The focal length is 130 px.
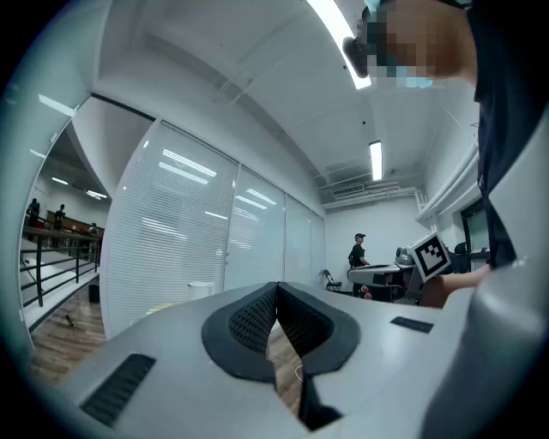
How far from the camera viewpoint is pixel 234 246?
59.78 inches

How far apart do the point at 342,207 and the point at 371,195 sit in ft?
3.693

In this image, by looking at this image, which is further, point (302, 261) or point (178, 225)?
point (302, 261)

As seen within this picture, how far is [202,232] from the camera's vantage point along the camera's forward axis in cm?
125.3

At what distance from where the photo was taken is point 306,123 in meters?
2.098

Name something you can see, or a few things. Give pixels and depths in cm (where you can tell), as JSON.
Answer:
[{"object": "person", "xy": [357, 249]}, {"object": "kettle", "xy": [202, 289], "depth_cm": 77.0}]

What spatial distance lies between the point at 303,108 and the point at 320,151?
116.3 centimetres

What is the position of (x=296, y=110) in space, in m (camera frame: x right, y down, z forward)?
(0.353, -1.892, 1.843)

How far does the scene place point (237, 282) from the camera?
145.1 centimetres

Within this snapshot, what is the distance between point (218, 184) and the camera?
147.8 cm

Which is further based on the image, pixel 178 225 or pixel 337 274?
pixel 337 274

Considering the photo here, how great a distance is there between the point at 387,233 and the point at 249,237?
407.4cm

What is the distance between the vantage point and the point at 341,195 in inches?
147.24

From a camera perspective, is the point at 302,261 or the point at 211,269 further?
the point at 302,261

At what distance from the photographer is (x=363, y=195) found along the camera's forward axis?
3.409m

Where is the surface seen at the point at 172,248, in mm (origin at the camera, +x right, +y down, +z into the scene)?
(-954, 274, 993)

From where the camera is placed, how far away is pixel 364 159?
2.779 meters

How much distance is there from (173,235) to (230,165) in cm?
115.1
